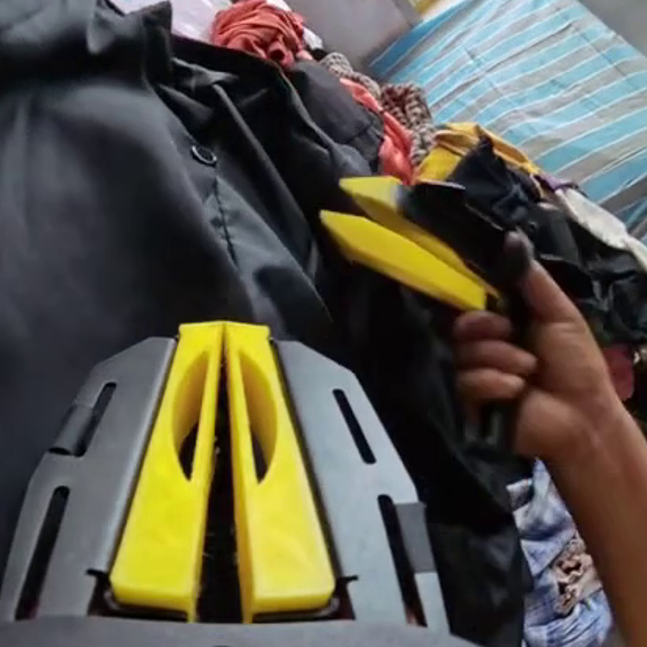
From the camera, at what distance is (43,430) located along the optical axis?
12.2 cm

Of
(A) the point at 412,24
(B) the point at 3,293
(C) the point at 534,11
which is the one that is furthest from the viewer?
(A) the point at 412,24

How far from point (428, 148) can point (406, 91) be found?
10.32 inches

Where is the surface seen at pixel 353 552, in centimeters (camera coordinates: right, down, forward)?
(0.6, 3.7, 6.8)

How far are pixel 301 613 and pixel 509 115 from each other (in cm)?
170.8

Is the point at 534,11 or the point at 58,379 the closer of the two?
the point at 58,379

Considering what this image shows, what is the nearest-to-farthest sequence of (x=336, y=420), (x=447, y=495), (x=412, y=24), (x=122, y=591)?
(x=122, y=591)
(x=336, y=420)
(x=447, y=495)
(x=412, y=24)

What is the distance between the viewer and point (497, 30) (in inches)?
61.90

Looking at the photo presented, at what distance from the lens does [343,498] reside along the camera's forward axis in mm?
77

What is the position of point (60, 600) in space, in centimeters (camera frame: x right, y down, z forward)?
(-3.6, 4.2, 4.9)

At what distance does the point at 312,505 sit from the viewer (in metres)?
0.075

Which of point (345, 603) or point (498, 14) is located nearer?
point (345, 603)

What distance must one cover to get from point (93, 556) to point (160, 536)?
12 millimetres

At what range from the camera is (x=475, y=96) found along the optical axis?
154.1cm

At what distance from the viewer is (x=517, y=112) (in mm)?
1414

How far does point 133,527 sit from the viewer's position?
0.207 feet

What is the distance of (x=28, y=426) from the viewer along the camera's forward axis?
0.119m

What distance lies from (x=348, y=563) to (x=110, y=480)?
1.72 inches

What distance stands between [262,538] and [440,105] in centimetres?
186.1

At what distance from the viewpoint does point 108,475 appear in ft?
0.227

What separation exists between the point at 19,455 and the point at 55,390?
0.028m

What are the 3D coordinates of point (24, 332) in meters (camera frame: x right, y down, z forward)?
(-0.106, 0.003, 0.132)

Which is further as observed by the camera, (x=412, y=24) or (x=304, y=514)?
(x=412, y=24)
